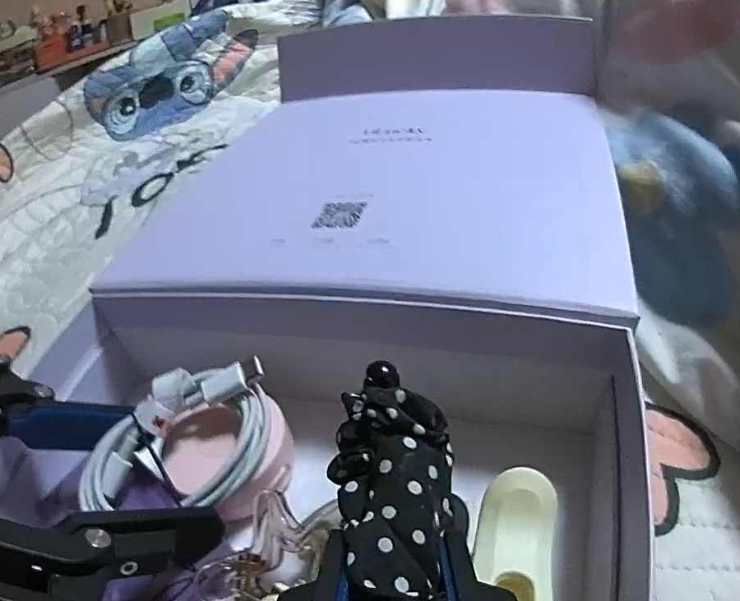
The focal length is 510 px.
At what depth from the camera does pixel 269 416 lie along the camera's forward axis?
0.168 metres

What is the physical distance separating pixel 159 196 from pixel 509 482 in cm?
39.7

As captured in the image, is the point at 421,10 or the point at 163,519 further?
the point at 421,10

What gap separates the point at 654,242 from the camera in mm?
208

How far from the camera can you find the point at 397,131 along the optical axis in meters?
0.269

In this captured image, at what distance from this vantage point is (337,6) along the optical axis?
0.607 m

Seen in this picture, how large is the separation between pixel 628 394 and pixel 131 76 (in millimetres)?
703

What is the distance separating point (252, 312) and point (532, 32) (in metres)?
0.263

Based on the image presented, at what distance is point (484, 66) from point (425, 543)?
0.311m

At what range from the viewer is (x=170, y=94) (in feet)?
2.093

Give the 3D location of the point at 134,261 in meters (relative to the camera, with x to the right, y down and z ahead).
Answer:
(-0.107, -0.022, 0.216)

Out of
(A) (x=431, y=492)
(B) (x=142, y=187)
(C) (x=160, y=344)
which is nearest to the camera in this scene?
(A) (x=431, y=492)

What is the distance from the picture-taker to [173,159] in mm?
487

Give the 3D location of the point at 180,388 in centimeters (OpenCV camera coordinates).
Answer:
(-6.5, 2.8, 16.4)

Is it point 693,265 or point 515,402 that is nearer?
point 515,402

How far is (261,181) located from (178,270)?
0.073 metres

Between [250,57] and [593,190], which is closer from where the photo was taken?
[593,190]

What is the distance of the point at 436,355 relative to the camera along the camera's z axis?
0.172 m

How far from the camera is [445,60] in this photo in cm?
32.2

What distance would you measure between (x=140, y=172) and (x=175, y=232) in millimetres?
320

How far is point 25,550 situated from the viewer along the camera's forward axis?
0.087m

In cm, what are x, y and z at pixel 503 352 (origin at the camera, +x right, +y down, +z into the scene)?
(4.4, 1.6, 16.2)

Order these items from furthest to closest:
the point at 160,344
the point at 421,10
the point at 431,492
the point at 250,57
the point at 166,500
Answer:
the point at 250,57 → the point at 421,10 → the point at 160,344 → the point at 166,500 → the point at 431,492
